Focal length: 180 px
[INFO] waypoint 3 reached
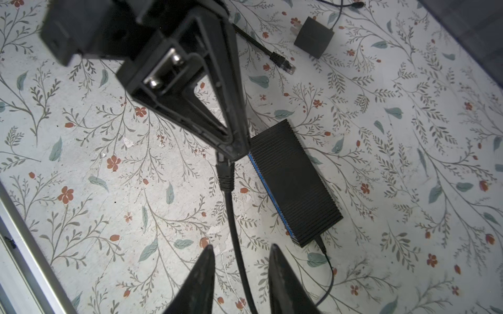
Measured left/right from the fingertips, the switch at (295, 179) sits 7 cm right.
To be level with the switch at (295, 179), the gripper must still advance 12 cm.
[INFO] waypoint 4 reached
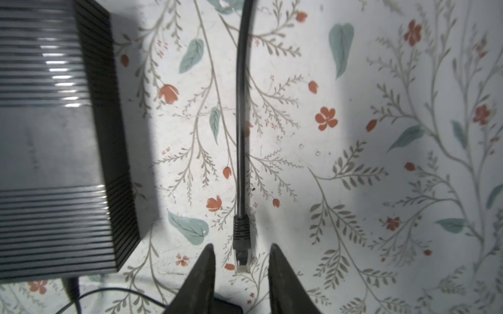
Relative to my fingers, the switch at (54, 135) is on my left.
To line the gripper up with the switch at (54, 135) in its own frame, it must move 6 cm up.
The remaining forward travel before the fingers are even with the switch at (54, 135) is 2 cm.
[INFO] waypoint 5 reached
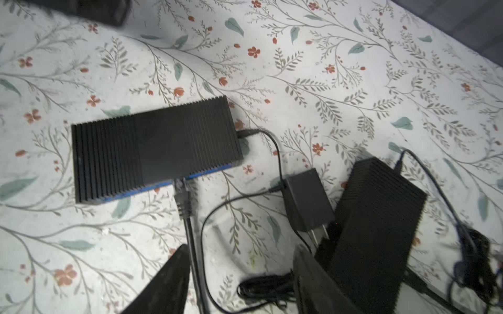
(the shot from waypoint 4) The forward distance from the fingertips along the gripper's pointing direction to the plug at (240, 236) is 3 cm.
